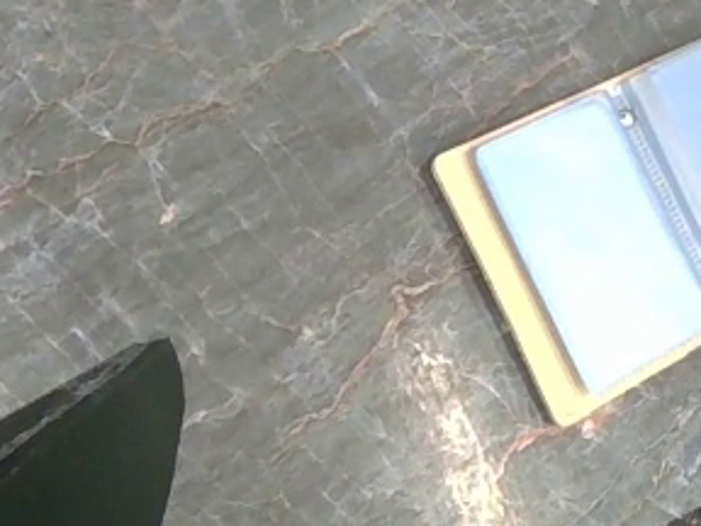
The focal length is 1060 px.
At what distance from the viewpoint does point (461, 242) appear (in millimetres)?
368

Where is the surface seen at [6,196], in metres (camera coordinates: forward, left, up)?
(0.341, 0.104, 0.021)

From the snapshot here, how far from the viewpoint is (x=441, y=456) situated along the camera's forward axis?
0.357m

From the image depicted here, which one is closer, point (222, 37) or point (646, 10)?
point (222, 37)

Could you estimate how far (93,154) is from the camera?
1.140 ft

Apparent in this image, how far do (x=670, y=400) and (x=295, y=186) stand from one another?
0.156 m

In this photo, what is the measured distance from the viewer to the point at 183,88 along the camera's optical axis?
35.6 cm

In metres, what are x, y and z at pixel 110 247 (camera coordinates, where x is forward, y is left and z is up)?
(0.345, 0.074, 0.005)

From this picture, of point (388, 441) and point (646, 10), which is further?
point (646, 10)

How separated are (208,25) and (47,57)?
0.052 m

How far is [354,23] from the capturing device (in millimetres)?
371

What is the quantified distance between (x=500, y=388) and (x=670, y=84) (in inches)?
5.16

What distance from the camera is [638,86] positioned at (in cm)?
38.2

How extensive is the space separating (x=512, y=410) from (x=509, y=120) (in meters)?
0.104

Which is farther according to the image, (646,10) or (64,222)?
(646,10)

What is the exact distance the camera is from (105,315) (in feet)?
1.121

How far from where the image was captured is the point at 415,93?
37.2cm

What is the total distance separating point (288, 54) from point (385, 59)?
3.4 cm

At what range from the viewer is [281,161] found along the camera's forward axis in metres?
0.359

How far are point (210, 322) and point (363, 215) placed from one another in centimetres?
6.2

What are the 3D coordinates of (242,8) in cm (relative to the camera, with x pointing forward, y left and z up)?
(36.4, 3.6, 8.6)
